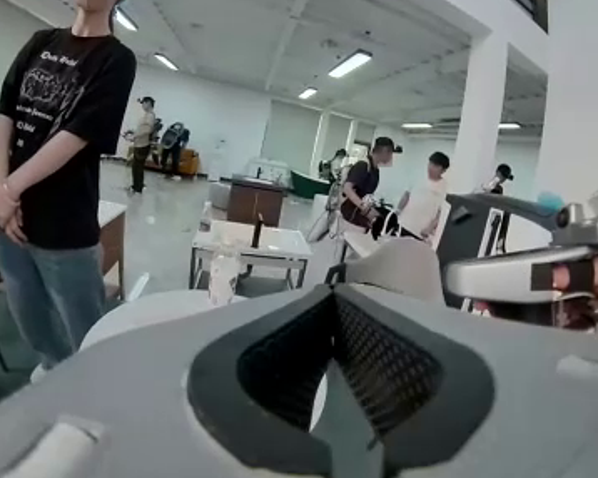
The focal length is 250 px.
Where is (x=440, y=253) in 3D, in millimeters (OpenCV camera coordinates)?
(803, 117, 1355)

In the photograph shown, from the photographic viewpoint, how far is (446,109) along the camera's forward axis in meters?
3.908

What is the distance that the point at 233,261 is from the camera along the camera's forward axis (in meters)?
0.587

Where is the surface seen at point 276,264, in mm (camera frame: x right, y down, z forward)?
(-135, 156, 1569)

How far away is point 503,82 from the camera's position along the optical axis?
1319mm

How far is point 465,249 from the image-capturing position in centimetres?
117.6

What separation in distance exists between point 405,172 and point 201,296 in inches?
209.29

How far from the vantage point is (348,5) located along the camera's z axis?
1.700 m

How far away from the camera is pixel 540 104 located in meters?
2.449

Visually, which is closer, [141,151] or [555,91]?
[555,91]

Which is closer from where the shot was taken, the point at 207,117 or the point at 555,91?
the point at 555,91

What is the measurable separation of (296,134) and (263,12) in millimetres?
2783

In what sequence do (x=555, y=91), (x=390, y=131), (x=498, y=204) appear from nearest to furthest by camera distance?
1. (x=498, y=204)
2. (x=555, y=91)
3. (x=390, y=131)

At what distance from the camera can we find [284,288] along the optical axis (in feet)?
6.043

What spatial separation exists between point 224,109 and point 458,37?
15.006 feet

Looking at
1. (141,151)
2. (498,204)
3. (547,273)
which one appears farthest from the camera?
(141,151)

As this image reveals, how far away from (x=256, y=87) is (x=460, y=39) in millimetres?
4133

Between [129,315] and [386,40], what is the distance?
10.780 feet

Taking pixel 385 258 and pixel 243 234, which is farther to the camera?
pixel 243 234

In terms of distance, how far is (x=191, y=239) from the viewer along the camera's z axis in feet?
10.284

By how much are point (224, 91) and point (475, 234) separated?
5302 mm

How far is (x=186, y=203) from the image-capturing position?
4.292m

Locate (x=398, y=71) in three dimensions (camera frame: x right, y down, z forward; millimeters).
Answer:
(1497, -2498, 3038)
